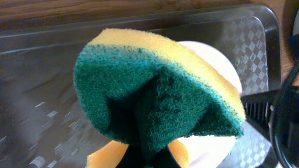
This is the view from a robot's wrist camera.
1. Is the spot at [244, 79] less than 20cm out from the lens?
no
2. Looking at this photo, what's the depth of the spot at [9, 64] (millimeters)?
145mm
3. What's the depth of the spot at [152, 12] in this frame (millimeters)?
187mm
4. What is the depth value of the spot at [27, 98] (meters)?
0.153m
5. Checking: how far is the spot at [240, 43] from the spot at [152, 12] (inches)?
5.9in
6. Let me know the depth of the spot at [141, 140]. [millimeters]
71mm
